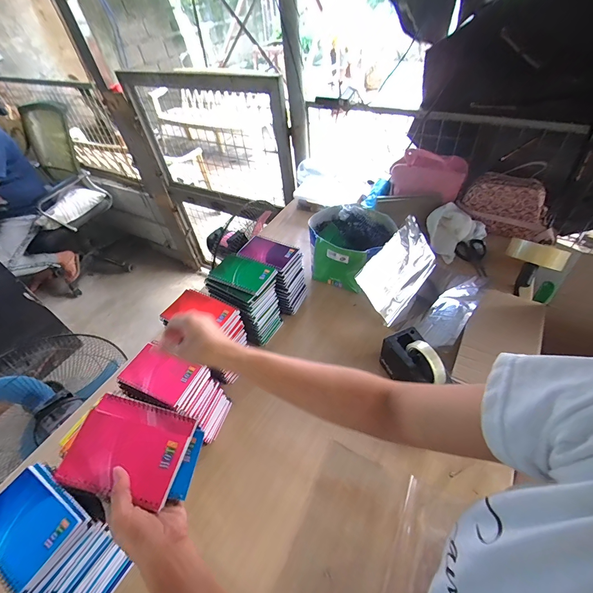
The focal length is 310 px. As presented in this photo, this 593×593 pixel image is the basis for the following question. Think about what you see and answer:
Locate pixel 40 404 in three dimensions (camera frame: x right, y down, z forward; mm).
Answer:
(-678, 285, 823)

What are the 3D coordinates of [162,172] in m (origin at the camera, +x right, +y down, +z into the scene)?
(-0.853, -0.788, 1.986)

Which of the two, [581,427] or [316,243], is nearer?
[581,427]

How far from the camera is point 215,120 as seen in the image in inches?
58.43

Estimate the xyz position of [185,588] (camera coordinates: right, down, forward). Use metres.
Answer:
(-0.111, 0.290, 0.309)

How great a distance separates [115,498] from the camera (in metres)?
0.346

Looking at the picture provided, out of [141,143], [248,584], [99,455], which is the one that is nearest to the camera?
[99,455]

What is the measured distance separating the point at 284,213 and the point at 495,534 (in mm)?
1127

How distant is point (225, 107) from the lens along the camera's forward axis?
1390 mm

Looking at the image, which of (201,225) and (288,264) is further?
(201,225)

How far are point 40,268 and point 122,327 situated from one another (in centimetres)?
72.8

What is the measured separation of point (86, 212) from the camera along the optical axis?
2.304 meters

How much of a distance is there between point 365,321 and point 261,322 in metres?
0.271

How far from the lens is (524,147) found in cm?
115.8

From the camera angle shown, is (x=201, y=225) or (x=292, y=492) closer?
(x=292, y=492)

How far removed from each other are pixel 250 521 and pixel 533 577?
0.463 meters

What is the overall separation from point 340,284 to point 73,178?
239.3 centimetres

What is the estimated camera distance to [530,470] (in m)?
0.238

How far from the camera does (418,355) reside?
0.611m

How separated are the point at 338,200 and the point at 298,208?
341 millimetres

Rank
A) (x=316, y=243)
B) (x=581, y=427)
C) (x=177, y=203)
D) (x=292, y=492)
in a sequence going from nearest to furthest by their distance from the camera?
(x=581, y=427) → (x=292, y=492) → (x=316, y=243) → (x=177, y=203)

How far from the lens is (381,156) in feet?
4.193

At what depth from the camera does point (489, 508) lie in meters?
0.245
